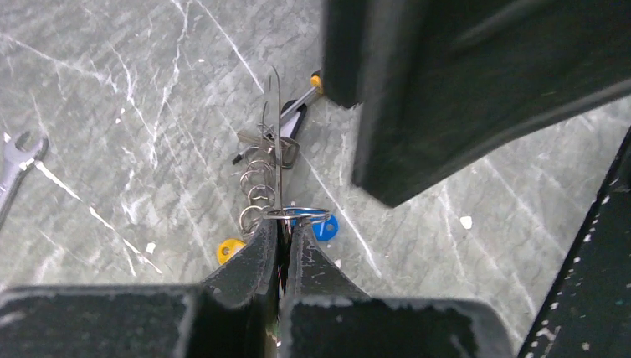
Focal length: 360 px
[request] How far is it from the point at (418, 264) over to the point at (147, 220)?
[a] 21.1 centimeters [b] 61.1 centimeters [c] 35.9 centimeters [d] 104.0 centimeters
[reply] [a] 21.1 centimeters
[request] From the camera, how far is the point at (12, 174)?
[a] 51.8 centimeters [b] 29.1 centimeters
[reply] [b] 29.1 centimeters
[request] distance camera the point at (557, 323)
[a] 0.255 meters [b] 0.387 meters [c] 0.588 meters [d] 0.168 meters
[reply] [a] 0.255 meters
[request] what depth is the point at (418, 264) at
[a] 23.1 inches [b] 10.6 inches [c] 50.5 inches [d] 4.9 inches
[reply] [b] 10.6 inches
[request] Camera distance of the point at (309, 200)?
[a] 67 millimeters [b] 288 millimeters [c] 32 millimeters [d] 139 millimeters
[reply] [b] 288 millimeters
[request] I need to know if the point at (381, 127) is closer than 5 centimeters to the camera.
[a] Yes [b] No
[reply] [b] No
